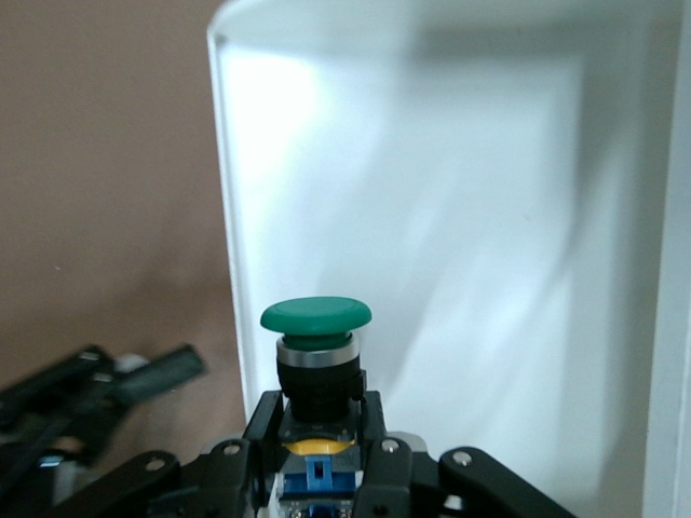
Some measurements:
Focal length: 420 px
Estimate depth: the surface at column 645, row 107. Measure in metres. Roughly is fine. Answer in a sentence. The distance between the lens and the surface at column 645, row 107 is 0.24 meters.
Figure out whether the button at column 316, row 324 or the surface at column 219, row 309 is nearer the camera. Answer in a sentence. Looking at the surface at column 219, row 309 and the button at column 316, row 324, the camera sits closer to the button at column 316, row 324.
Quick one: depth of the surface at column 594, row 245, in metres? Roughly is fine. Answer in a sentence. The surface at column 594, row 245 lies at roughly 0.26 meters from the camera.
